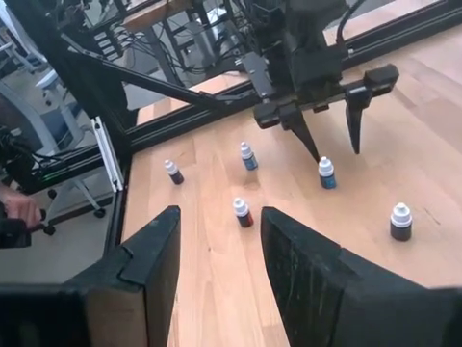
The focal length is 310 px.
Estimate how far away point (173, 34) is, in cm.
305.9
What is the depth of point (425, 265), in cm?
30.2
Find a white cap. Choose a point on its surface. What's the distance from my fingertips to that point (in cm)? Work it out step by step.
Where the fingertips would meet: pixel (225, 226), depth ≈ 10.9 cm
White cap: pixel (401, 213), depth ≈ 30.7 cm
Ahead = object depth − fingertip depth = 30.7 − 10.9 = 19.8 cm
Right of the fingertips ≈ 19.5 cm
Down from the fingertips ≈ 2.1 cm
Total distance = √(ahead² + right² + down²) = √(19.8² + 19.5² + 2.1²) = 27.9 cm
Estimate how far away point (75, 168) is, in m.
0.70
